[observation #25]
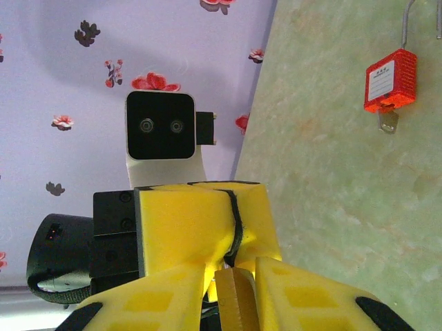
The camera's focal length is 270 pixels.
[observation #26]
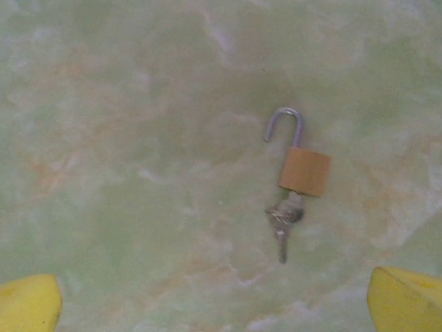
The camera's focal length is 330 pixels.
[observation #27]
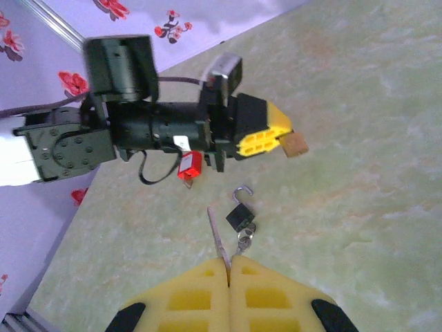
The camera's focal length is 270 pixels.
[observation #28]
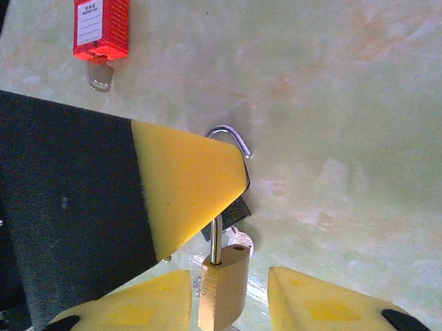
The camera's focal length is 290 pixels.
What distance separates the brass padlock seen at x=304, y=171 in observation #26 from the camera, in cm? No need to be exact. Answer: It's 19 centimeters away.
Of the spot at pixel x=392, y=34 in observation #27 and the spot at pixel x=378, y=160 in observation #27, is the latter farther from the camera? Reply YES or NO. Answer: NO
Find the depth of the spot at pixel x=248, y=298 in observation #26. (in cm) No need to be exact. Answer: About 19 centimeters from the camera.
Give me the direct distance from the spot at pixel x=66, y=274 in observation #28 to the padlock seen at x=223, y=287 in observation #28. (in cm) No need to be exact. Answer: Just about 5 centimeters.
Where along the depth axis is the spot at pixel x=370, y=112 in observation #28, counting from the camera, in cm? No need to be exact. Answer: Roughly 14 centimeters from the viewpoint.
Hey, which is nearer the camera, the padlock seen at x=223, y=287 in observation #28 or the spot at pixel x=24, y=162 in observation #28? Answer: Going with the spot at pixel x=24, y=162 in observation #28.
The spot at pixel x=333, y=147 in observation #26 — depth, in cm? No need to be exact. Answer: I'd estimate 20 centimeters.
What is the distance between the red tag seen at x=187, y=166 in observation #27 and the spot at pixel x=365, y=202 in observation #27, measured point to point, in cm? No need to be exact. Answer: Somewhere around 28 centimeters.
